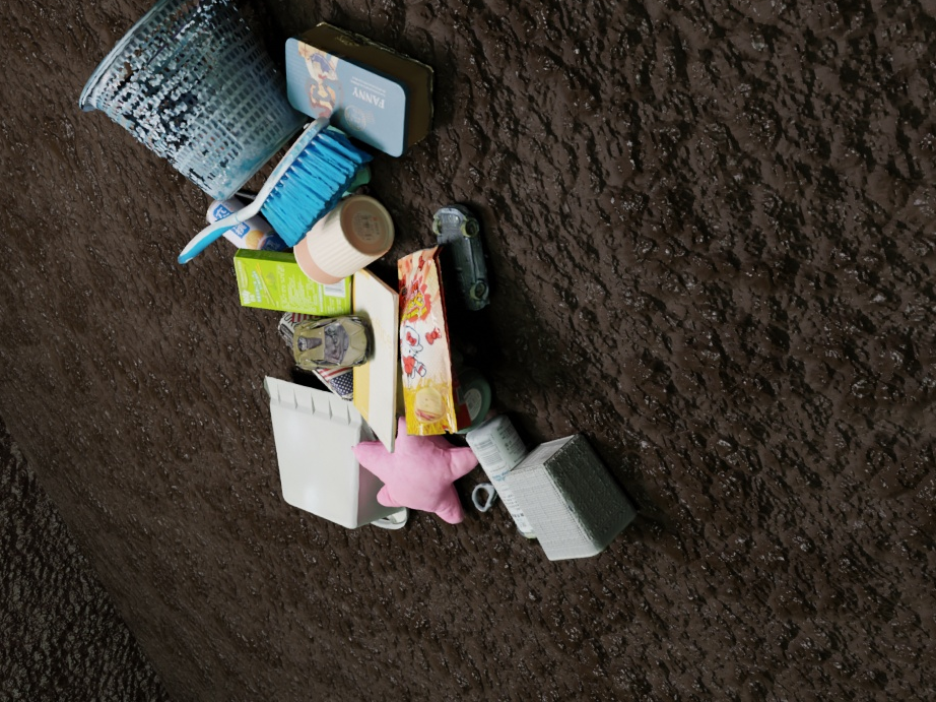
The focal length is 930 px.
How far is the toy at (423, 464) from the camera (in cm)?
127.0
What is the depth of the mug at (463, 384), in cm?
114.1
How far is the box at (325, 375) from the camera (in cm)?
130.5
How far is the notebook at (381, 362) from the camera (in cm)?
116.8
